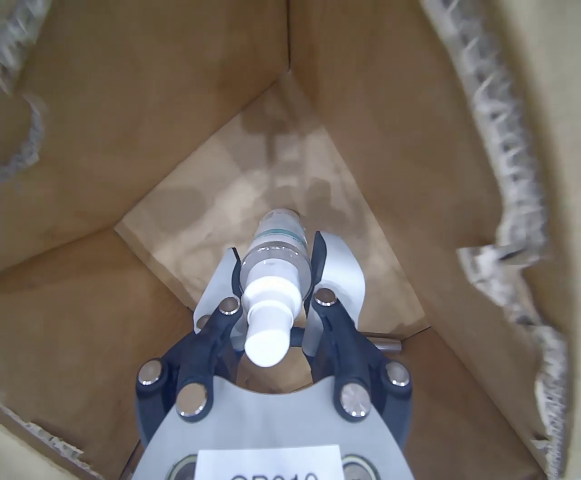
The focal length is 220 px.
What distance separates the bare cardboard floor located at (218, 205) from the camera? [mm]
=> I'd say 202 mm.
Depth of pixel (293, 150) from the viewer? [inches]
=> The depth is 7.2 in.
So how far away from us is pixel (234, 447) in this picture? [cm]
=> Somewhere near 5.1 cm.
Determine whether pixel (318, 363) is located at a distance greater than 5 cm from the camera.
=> yes
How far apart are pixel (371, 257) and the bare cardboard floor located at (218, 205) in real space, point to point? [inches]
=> The distance is about 6.0 in.
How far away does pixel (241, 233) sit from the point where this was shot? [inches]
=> That's 8.3 in.
